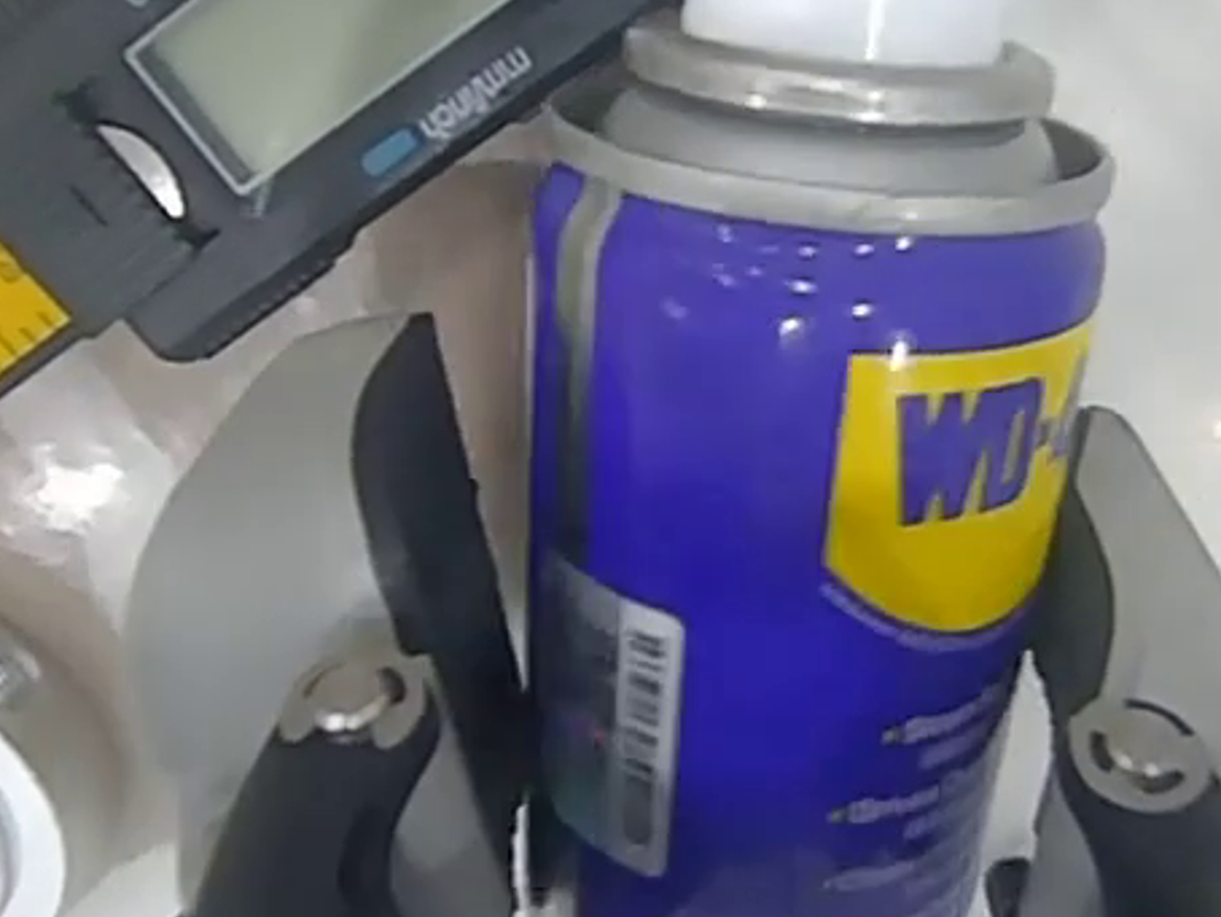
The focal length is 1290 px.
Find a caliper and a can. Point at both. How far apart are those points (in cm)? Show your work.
Caliper: at (203, 87), depth: about 10.6 cm
Can: at (794, 622), depth: about 9.9 cm
Difference in the image plane: about 6.5 cm
Depth difference = 10.6 - 9.9 = 0.7 cm
Distance = sqrt(difference in the image plane^2 + depth difference^2) = sqrt(6.5^2 + 0.7^2) = 6.5 cm
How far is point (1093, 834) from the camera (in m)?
0.086
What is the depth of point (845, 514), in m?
0.096
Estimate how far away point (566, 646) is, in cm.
10.8
